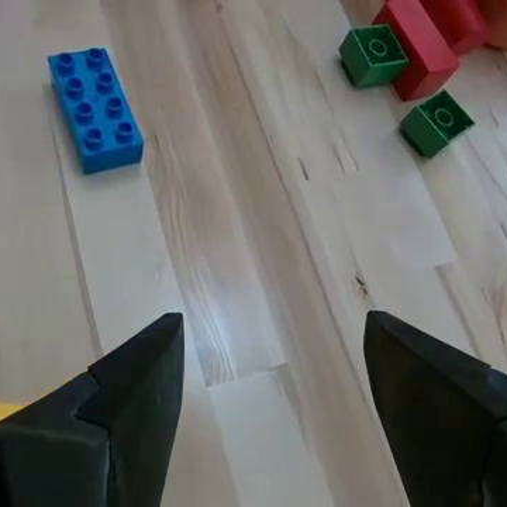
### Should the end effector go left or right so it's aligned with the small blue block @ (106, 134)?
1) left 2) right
1

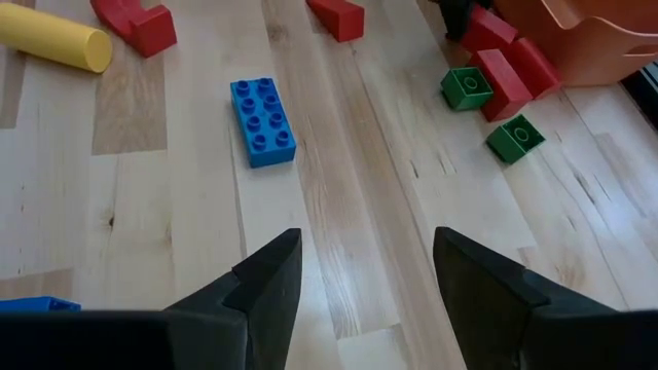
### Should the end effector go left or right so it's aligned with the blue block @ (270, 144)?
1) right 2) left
2

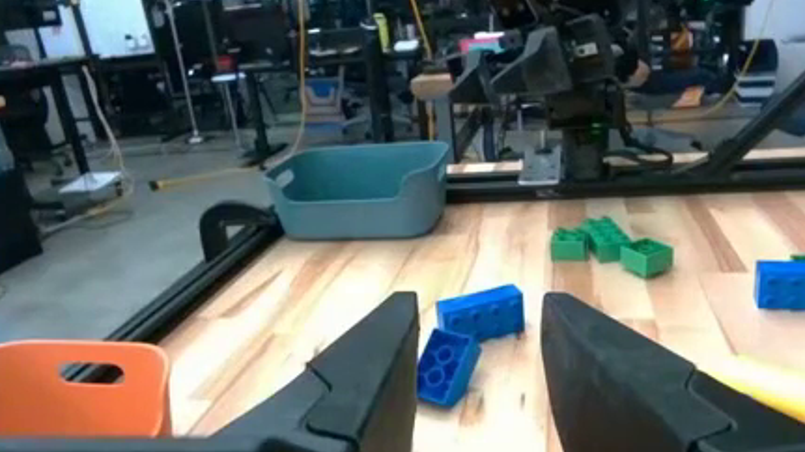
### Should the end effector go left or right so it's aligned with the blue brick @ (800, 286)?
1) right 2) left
1

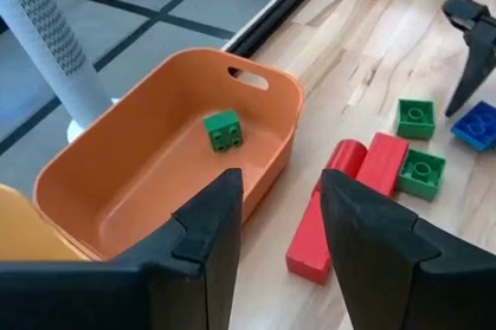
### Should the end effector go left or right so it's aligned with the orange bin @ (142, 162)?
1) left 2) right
1

